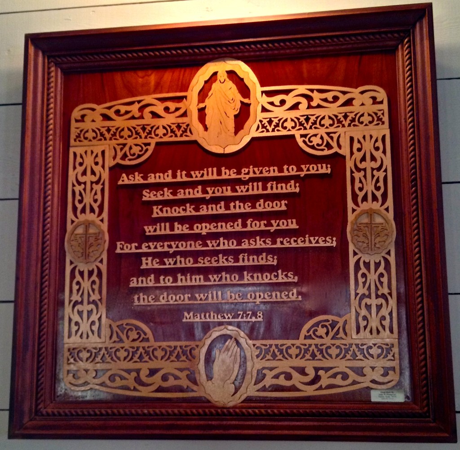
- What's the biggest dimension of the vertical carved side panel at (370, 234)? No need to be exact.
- 1 ft
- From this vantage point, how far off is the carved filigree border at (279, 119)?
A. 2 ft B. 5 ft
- B
